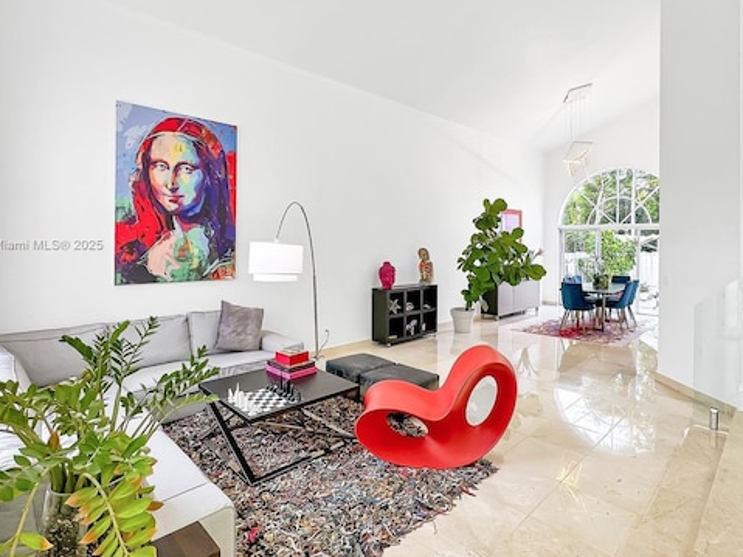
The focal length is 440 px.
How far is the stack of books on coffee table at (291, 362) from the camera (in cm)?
323.8
